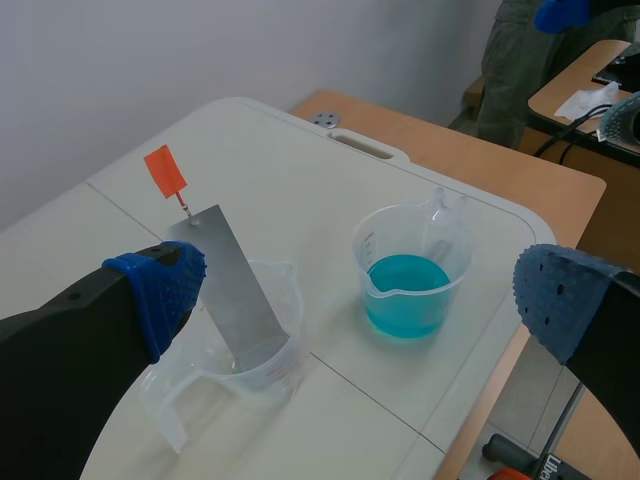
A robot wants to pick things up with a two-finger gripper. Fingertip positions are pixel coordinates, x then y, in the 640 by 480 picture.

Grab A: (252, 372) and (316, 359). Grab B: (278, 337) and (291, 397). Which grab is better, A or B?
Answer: B

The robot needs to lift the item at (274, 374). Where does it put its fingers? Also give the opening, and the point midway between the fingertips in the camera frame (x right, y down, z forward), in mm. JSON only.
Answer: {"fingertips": [[237, 362], [250, 397]], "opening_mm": 30, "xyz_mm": [-57, 94, 280]}

